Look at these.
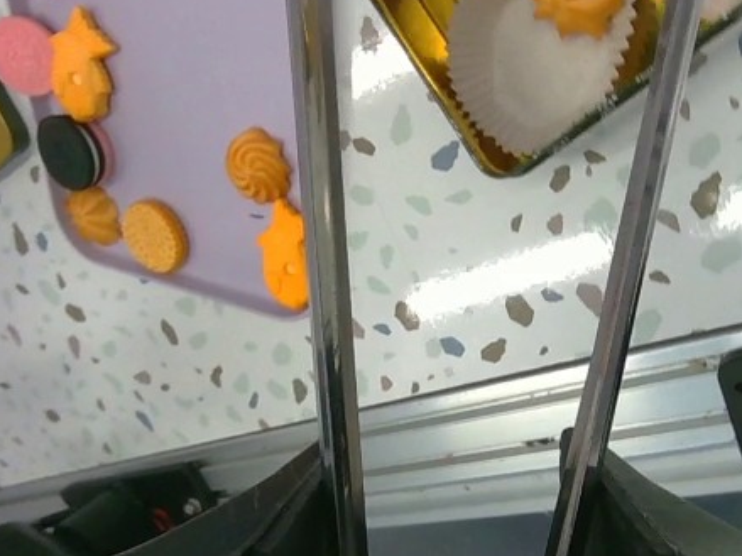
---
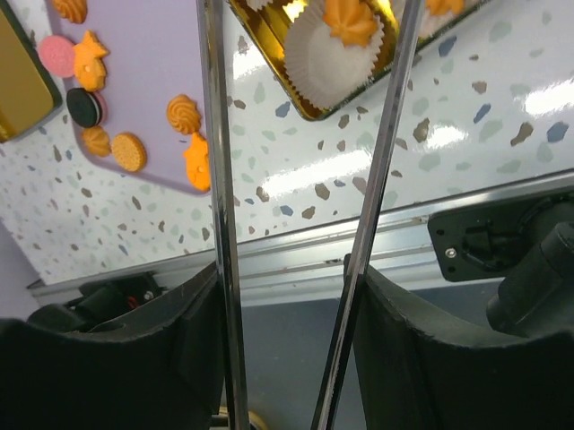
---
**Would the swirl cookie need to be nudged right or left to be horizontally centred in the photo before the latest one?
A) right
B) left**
A) right

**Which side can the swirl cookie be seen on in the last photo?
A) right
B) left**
B) left

